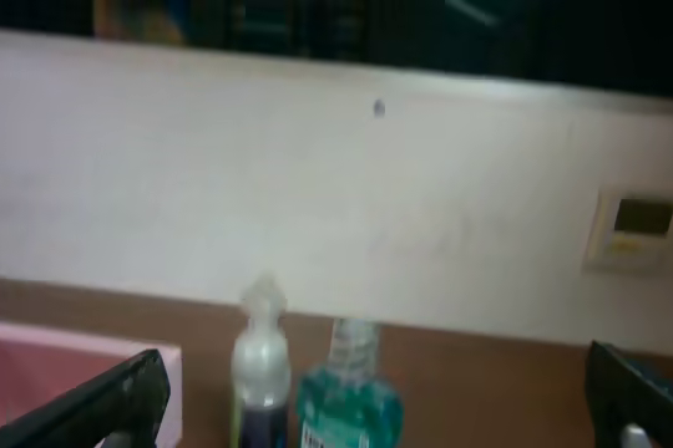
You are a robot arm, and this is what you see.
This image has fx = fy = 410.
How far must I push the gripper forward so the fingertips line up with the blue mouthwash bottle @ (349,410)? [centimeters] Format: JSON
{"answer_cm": 11.0}
